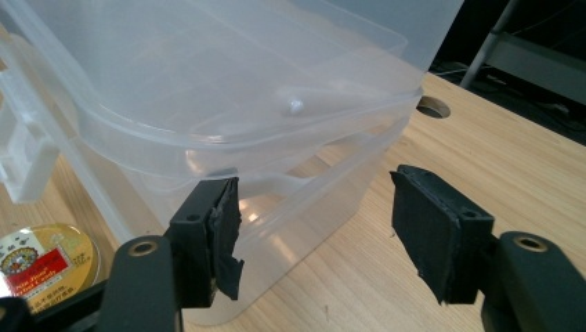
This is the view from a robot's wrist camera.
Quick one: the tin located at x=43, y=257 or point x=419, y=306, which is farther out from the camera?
point x=419, y=306
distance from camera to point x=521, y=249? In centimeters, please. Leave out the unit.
6.1
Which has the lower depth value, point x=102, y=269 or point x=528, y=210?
point x=102, y=269
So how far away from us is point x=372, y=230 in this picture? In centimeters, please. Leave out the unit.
25.0
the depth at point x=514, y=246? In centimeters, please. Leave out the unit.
6.2
